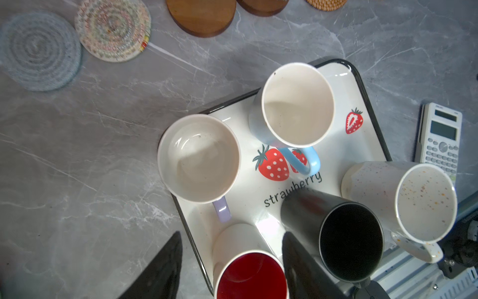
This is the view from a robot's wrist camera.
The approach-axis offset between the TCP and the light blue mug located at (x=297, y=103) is seventeen centimetres.
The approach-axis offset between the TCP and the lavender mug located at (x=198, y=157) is sixteen centimetres.
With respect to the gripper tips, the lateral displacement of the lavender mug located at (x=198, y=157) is five centimetres to the left.
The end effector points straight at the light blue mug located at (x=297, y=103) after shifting nine centimetres to the right and three centimetres up.
